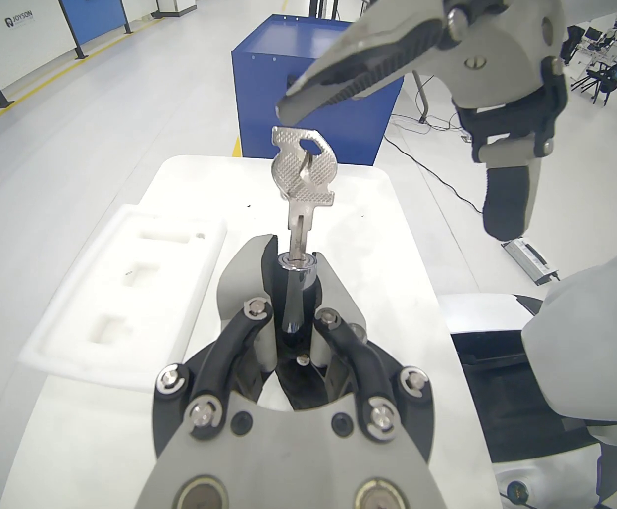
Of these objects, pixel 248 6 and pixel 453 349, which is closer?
pixel 453 349

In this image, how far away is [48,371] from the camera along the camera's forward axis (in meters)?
0.25

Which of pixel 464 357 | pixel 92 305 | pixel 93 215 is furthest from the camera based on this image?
pixel 93 215

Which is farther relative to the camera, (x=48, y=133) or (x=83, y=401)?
(x=48, y=133)

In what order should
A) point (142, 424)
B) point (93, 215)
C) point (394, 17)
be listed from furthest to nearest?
point (93, 215) > point (142, 424) > point (394, 17)

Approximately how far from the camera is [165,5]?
13.910 ft

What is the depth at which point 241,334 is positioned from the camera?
0.253 feet

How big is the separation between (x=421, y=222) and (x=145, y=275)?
4.866 ft

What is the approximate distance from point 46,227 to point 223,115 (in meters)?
1.53

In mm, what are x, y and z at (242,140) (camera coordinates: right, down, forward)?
(-192, -333, 681)

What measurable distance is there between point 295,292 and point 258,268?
1.9cm

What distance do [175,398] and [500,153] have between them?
173 mm

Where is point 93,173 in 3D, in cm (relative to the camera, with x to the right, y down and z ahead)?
(-139.1, -52.8, 139.7)

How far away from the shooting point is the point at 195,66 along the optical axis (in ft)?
8.74

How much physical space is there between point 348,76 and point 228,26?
5.77 metres

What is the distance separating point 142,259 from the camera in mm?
374

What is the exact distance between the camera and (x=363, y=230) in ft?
1.69

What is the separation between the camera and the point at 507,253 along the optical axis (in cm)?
140.0

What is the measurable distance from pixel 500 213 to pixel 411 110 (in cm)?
295.4

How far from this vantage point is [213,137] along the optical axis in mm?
1755

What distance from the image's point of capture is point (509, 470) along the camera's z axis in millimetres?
474

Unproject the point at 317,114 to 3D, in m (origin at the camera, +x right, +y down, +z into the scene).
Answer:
(0.023, -0.364, 0.615)

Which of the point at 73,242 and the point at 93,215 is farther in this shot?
the point at 93,215
